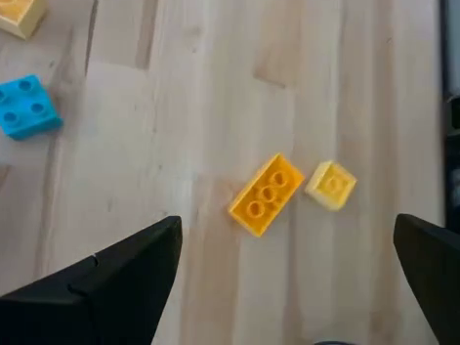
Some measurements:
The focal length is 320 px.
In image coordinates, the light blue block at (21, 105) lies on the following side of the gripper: left.
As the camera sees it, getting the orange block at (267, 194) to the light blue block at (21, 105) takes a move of 0.160 meters to the left, 0.062 meters up and 0.055 meters back.
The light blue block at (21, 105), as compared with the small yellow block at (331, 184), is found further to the left in the image.
